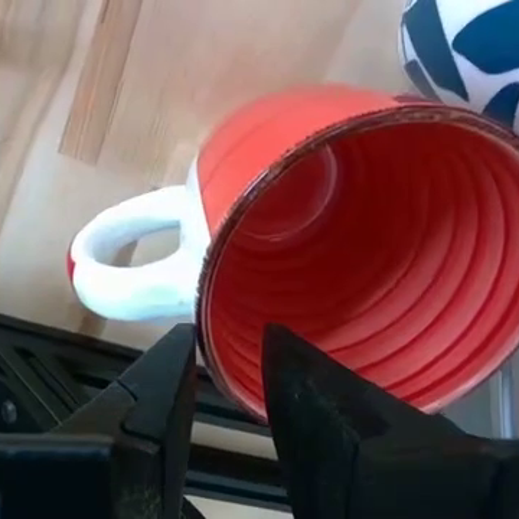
Estimate the vertical offset, in the tool frame, from the end-effector axis to the red mug at <378, 247>.
Answer: 1.0cm up
how much do we shift the wrist sideways to center the fingers on the red mug at <378, 247>
Answer: 4.8cm to the right
What forward distance along the gripper's pointing direction separates the fingertips from the red mug at <378, 247>?
Answer: 4.3cm
